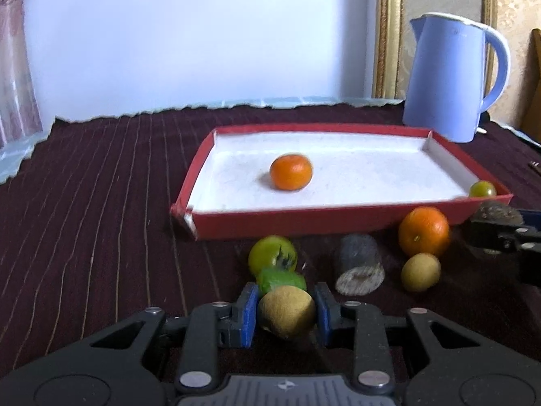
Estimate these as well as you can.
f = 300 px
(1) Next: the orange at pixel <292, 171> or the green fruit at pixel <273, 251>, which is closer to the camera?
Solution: green fruit
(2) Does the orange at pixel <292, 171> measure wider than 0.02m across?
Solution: yes
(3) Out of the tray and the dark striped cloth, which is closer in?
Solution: dark striped cloth
